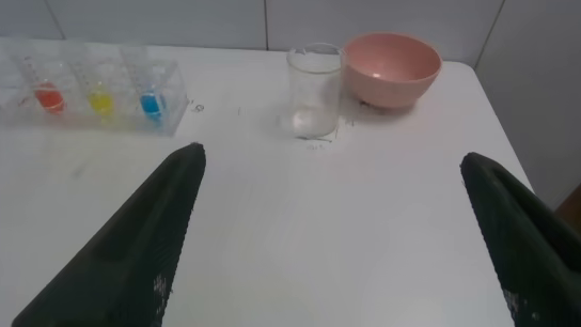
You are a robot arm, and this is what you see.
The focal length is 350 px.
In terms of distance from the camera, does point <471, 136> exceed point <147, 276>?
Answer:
Yep.
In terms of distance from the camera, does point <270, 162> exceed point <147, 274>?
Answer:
Yep.
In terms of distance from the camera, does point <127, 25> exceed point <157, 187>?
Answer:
Yep.
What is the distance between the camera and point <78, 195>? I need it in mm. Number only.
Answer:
426
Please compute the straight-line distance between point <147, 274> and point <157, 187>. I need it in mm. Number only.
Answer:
24
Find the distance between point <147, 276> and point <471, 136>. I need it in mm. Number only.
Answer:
522
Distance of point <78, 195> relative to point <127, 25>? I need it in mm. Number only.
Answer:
382
